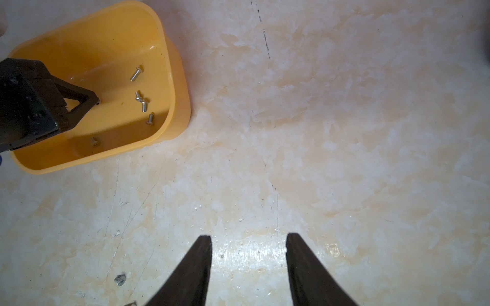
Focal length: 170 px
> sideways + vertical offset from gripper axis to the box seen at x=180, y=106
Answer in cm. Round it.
left: 8 / up: 4
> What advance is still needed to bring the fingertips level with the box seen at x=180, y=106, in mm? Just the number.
149
